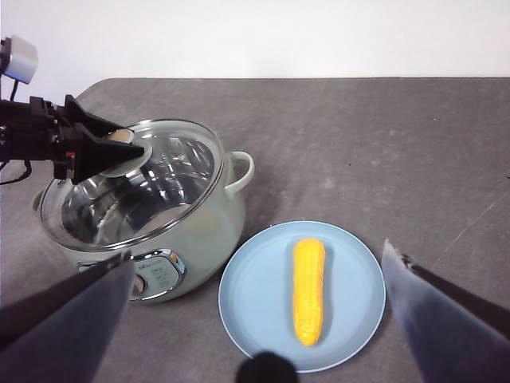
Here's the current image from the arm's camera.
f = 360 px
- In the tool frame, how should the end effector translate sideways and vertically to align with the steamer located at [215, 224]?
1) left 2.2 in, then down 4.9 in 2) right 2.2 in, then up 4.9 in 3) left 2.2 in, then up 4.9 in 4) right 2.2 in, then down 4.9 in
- 1)
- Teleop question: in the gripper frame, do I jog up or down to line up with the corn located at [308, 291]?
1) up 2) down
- 2)
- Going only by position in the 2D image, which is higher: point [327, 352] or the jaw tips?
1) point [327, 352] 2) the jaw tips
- 2)
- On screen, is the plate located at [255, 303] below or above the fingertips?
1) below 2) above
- 1)
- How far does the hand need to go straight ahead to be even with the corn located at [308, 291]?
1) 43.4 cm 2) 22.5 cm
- 2)
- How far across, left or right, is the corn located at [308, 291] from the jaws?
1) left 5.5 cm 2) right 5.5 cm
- 2)
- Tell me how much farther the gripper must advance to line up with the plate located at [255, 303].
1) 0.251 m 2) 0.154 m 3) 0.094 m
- 1)
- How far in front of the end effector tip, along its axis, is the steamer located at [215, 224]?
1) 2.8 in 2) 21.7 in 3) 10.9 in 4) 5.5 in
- 3)
